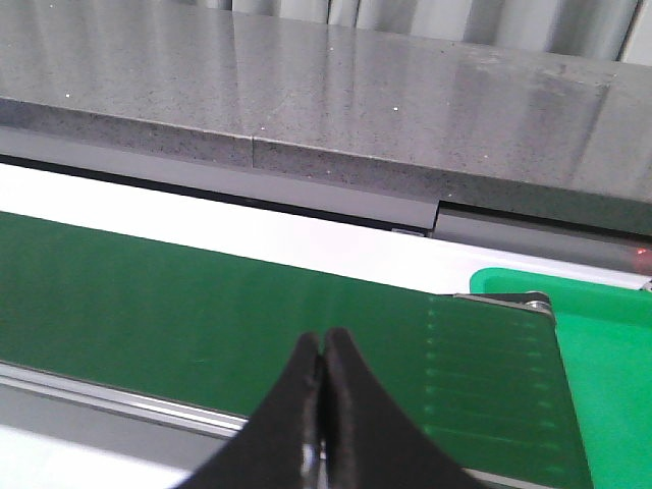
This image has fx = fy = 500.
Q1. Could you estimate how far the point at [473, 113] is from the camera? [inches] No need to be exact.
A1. I'd estimate 27 inches.

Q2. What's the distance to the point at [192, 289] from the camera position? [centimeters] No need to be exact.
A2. 39 centimeters or so.

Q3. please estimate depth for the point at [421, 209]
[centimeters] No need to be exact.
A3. It's roughly 59 centimeters from the lens.

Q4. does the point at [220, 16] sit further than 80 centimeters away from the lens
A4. Yes

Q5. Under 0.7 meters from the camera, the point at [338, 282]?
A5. Yes

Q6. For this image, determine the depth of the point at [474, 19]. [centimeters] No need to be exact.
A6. Somewhere near 104 centimeters.

